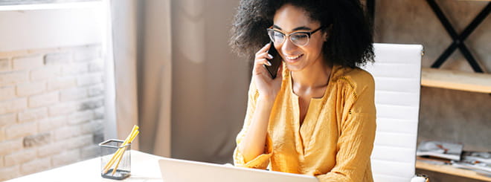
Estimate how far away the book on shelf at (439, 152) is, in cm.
237.3
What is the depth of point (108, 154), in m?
1.305
